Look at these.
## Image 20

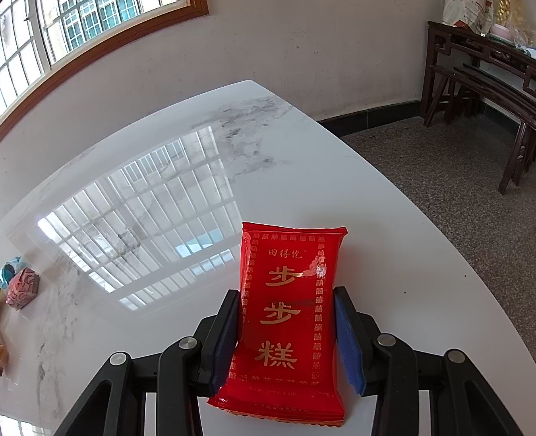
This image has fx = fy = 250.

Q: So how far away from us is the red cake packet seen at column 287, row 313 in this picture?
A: 10.0 centimeters
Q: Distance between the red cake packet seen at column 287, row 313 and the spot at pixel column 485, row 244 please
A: 113.7 centimeters
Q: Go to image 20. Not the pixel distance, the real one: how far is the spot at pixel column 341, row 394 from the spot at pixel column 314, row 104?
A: 133.0 centimeters
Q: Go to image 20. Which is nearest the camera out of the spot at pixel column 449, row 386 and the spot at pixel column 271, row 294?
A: The spot at pixel column 449, row 386
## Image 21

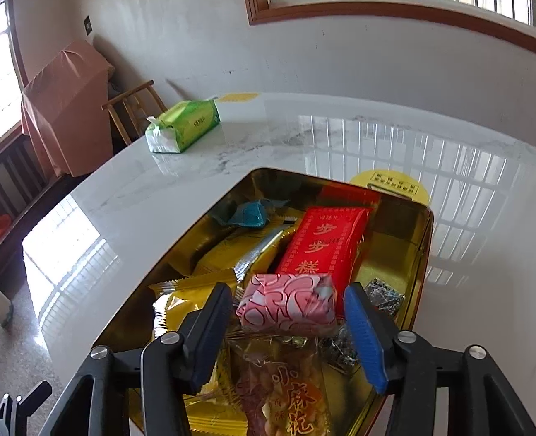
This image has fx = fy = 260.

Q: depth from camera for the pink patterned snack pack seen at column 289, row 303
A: 12.1 centimeters
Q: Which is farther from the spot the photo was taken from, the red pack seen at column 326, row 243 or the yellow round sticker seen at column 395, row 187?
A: The yellow round sticker
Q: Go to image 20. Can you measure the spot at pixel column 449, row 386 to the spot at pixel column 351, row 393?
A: 5.9 centimeters
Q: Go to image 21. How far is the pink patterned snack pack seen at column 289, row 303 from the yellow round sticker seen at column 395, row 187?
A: 22.4 centimeters
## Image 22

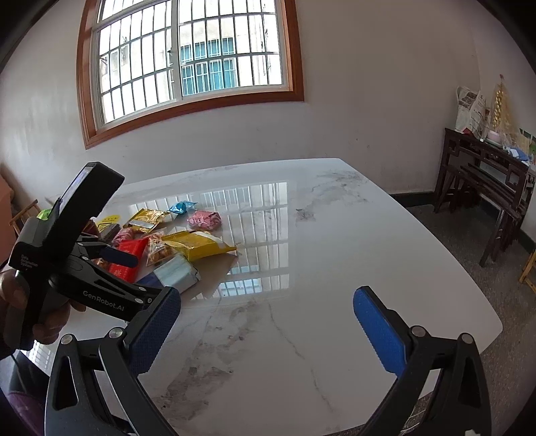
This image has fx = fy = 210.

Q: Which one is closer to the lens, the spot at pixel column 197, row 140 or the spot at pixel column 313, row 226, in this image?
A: The spot at pixel column 313, row 226
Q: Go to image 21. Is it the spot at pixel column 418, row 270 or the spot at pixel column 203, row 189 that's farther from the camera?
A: The spot at pixel column 203, row 189
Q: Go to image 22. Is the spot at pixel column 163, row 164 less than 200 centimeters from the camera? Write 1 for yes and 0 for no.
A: 1
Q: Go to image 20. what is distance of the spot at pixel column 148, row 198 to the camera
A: 21.6 centimeters
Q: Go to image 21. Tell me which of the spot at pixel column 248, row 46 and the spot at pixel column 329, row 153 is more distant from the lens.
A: The spot at pixel column 248, row 46
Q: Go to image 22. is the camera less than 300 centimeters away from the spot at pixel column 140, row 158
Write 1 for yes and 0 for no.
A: 1
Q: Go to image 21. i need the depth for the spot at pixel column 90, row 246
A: 30.4 centimeters
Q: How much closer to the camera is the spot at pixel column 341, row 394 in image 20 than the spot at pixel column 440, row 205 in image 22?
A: 132.4 centimeters
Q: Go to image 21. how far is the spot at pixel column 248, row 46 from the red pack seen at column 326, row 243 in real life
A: 126.5 centimeters
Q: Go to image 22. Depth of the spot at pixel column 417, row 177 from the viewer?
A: 143.2 centimeters
